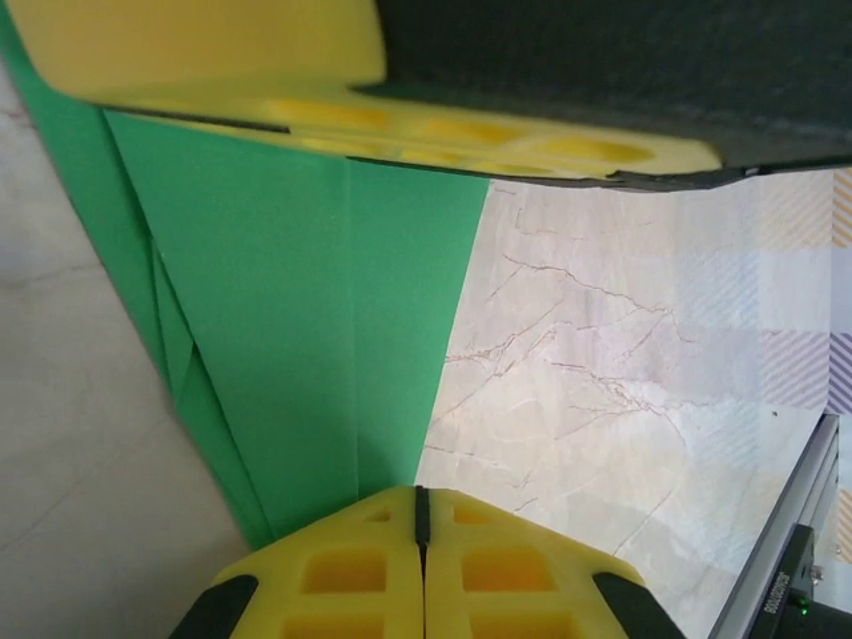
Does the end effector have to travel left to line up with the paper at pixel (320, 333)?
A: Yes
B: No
A

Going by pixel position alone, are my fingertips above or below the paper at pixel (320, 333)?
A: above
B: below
B

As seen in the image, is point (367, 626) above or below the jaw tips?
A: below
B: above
A

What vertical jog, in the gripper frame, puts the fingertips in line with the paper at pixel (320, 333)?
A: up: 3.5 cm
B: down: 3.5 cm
A

